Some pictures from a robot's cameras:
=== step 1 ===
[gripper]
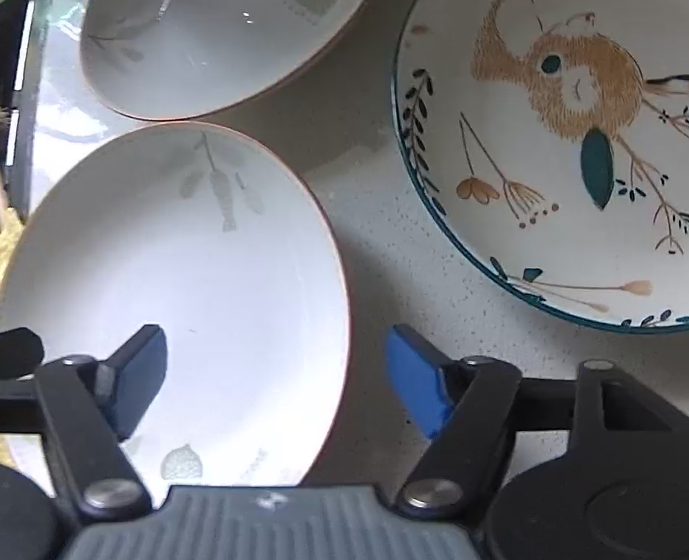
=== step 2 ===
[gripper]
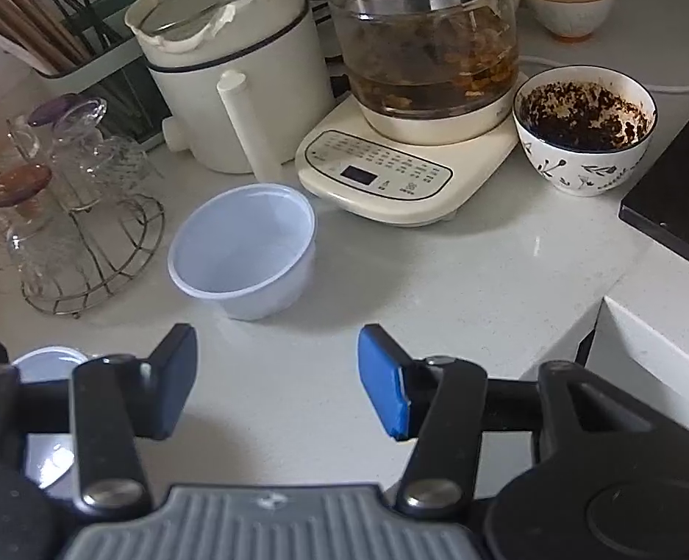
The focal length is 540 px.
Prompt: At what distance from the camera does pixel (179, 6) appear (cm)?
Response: It's roughly 41.2 cm from the lens.

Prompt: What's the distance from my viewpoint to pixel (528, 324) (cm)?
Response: It's 35.9 cm away.

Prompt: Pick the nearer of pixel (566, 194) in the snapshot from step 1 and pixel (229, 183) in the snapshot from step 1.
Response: Pixel (566, 194) in the snapshot from step 1.

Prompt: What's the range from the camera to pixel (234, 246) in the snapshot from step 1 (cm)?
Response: Pixel (234, 246) in the snapshot from step 1 sits about 23.0 cm away.

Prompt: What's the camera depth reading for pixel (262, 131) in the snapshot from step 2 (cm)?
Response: 43.6 cm from the camera.

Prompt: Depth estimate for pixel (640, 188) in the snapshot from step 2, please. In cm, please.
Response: 39.1 cm from the camera.

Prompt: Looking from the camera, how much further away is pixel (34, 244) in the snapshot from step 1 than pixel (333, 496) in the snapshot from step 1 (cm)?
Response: Pixel (34, 244) in the snapshot from step 1 is 18.3 cm farther back.

